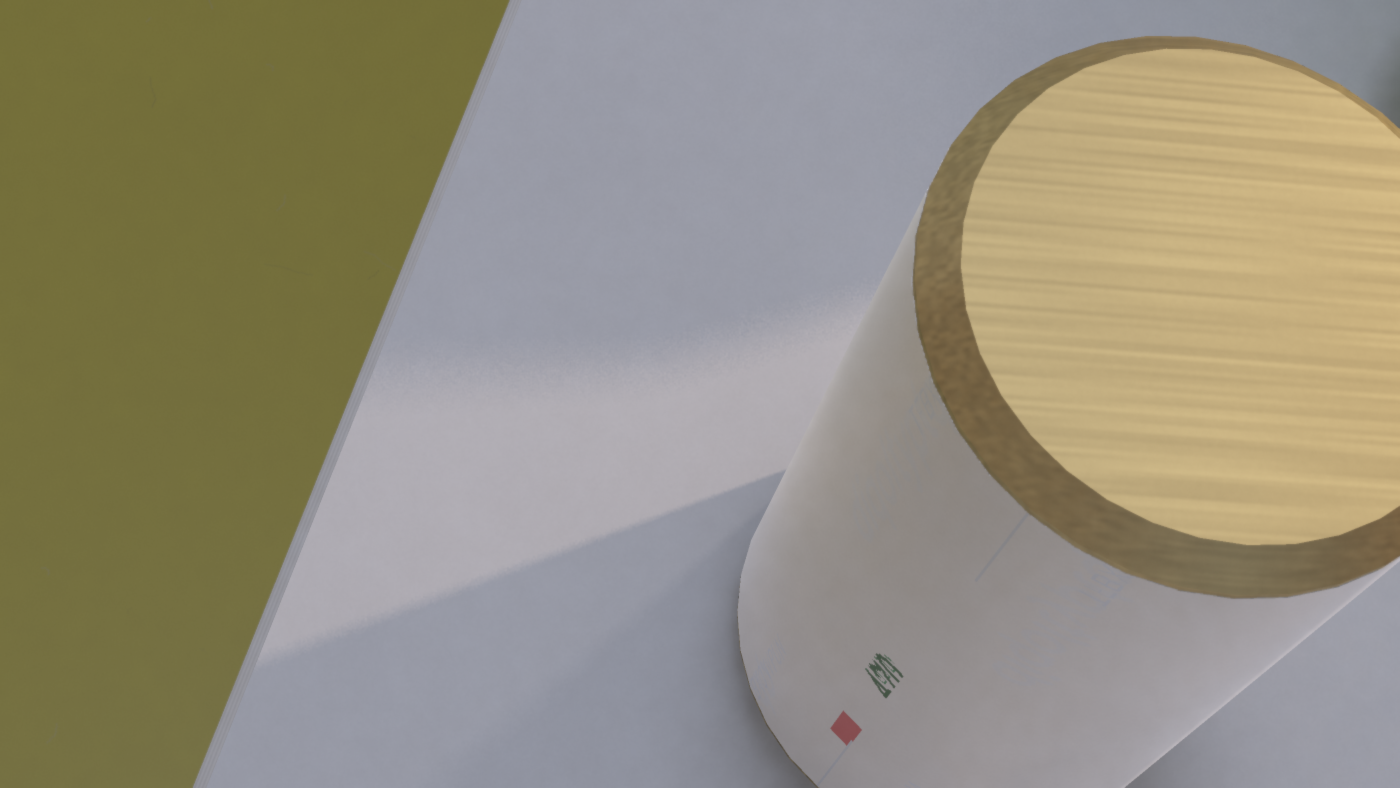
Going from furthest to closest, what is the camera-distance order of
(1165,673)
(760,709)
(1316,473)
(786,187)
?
1. (786,187)
2. (760,709)
3. (1165,673)
4. (1316,473)

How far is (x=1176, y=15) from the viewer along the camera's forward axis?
431 mm

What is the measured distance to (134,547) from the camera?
1082 mm

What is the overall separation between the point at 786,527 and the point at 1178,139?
0.280 feet

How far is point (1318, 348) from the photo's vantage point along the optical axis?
269 millimetres

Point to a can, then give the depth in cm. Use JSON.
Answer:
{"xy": [1093, 430], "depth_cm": 26.1}

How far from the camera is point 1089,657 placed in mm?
284

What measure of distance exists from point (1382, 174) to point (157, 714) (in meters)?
0.847

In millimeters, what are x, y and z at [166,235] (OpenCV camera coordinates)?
(-238, -71, 1140)

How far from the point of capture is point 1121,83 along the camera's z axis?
278 mm

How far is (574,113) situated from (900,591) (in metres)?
0.134

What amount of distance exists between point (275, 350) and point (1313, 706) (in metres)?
0.795

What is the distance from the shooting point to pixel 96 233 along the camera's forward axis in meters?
1.136

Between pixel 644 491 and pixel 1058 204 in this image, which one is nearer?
pixel 1058 204

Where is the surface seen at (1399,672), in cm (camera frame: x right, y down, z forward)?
(10.7, 4.2, 39.0)

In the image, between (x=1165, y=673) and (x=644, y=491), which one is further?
(x=644, y=491)

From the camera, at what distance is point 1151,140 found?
276 millimetres

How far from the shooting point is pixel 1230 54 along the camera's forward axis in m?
0.282
